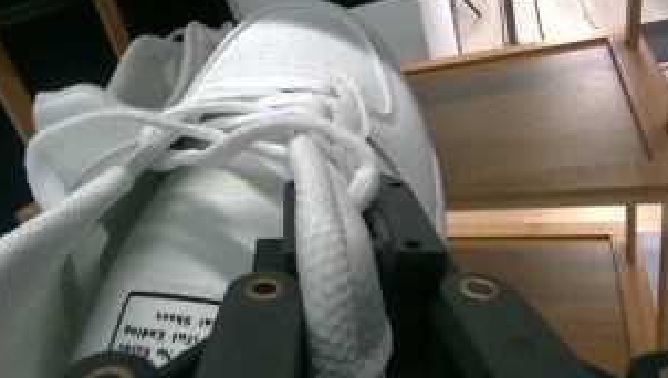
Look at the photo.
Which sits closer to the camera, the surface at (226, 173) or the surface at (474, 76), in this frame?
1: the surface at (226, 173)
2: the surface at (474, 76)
1

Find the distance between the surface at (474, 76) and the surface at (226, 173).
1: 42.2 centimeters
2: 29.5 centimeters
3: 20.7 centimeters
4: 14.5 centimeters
2

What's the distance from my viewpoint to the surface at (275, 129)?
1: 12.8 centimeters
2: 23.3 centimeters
1

